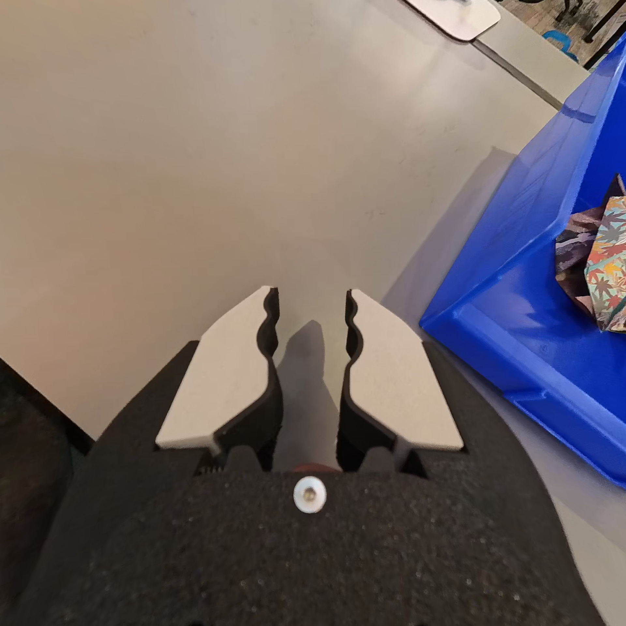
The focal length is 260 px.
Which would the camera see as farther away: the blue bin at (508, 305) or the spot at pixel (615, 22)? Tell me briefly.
the spot at pixel (615, 22)
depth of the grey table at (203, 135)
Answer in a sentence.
That's 7.8 in.
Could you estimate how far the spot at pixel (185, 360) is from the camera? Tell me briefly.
Somewhere near 3.3 in.
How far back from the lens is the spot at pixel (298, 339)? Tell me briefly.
6.4 in.
